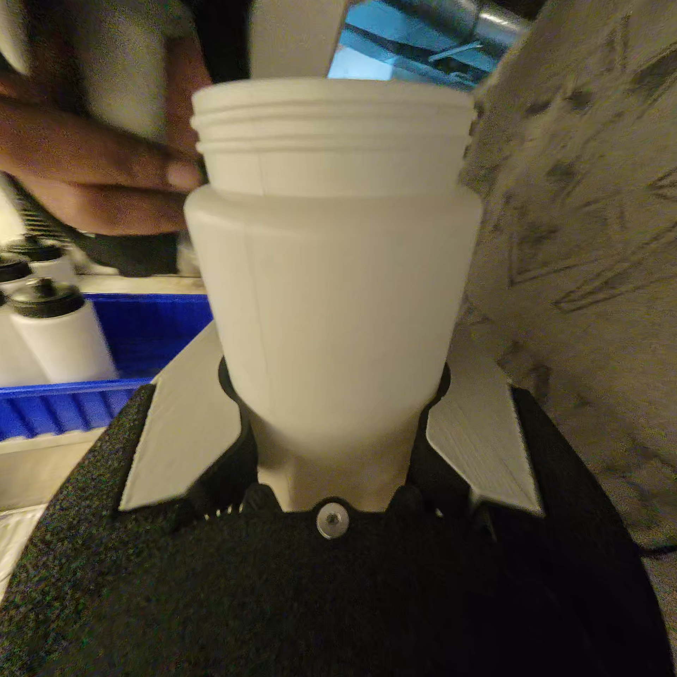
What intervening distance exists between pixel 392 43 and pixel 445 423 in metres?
5.136

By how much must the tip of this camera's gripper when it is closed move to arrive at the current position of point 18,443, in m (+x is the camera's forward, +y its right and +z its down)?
(0.240, -0.442, 0.159)

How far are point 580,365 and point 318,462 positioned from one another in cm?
12.2

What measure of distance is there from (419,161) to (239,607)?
0.244ft

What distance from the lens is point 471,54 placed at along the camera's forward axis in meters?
3.487

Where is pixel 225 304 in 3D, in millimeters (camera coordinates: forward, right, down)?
(60, -24, -7)

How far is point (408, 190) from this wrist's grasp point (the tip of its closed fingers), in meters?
0.105

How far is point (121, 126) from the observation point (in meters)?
0.097

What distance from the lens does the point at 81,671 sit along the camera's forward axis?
0.120 feet

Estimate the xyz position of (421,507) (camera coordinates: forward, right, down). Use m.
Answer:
(0.057, 0.017, 0.034)

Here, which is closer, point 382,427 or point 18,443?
point 382,427

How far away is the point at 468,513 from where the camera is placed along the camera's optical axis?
0.063 m

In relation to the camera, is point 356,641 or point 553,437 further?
point 553,437

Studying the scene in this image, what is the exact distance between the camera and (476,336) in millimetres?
188

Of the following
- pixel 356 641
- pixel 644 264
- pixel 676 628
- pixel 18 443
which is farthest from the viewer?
pixel 18 443

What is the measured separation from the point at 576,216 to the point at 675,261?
4.9cm

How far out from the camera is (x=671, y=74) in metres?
0.120

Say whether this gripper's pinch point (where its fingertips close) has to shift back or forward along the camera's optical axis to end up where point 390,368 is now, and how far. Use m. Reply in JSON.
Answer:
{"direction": "back", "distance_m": 0.089}

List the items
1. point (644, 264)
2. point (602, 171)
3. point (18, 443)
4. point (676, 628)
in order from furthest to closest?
point (18, 443), point (602, 171), point (644, 264), point (676, 628)

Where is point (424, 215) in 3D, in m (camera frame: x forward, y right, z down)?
(0.048, 0.015, -0.021)

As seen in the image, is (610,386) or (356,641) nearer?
(356,641)

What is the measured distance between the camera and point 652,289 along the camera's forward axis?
105 mm

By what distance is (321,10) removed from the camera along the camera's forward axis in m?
0.087

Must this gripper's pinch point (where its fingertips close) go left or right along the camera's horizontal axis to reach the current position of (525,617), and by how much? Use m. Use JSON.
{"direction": "right", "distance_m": 0.027}

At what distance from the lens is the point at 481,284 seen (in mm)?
190

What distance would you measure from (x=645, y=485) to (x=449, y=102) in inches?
5.46

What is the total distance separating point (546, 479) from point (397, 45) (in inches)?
203.83
